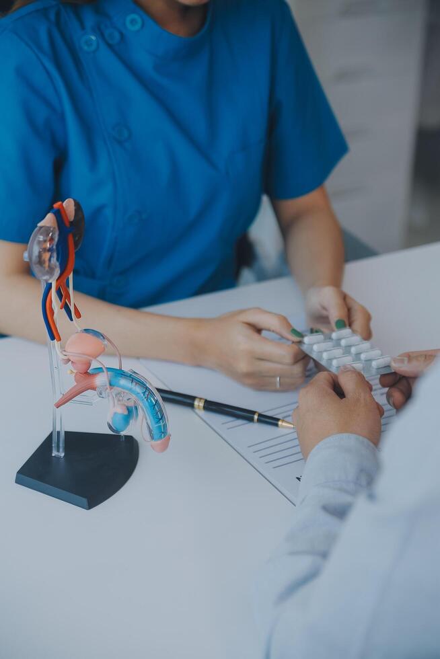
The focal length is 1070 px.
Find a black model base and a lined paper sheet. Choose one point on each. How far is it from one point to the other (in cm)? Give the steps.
Black model base: at (81, 469), depth ~ 79.8 cm
Lined paper sheet: at (246, 434), depth ~ 84.6 cm
Difference in the image plane ~ 12.6 cm
Depth difference = 84.6 - 79.8 = 4.8 cm
Total distance = sqrt(difference in the image plane**2 + depth difference**2) = sqrt(12.6**2 + 4.8**2) = 13.5 cm
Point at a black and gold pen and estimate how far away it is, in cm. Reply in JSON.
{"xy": [222, 409], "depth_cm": 86.8}
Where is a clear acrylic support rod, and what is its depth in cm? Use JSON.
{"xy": [56, 396], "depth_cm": 78.6}
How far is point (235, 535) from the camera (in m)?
0.755
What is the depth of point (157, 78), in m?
1.031
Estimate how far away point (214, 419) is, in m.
0.865
